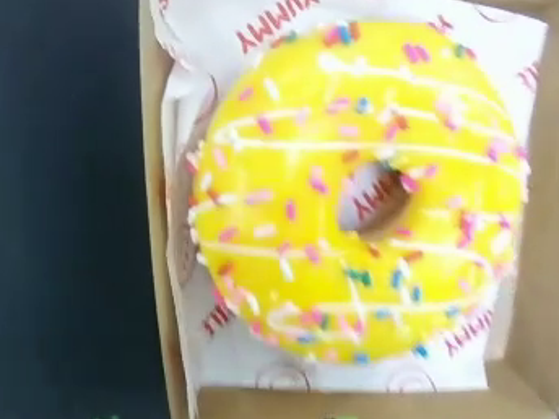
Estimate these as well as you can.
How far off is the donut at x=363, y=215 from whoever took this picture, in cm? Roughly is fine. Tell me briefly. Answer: Along the camera's viewing axis, the donut at x=363, y=215 is 17 cm out.
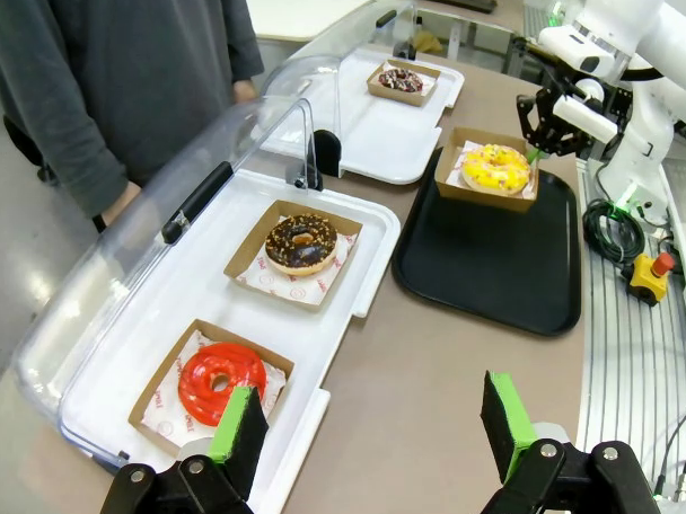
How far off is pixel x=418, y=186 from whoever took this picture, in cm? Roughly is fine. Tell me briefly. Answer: Along the camera's viewing axis, pixel x=418, y=186 is 63 cm out.
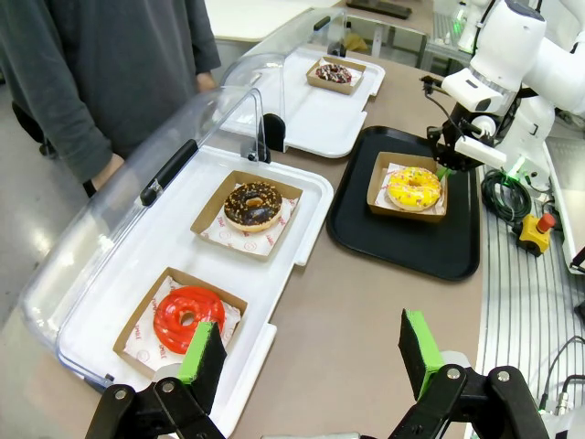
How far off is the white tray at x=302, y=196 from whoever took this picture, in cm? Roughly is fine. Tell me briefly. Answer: Along the camera's viewing axis, the white tray at x=302, y=196 is 55 cm out.
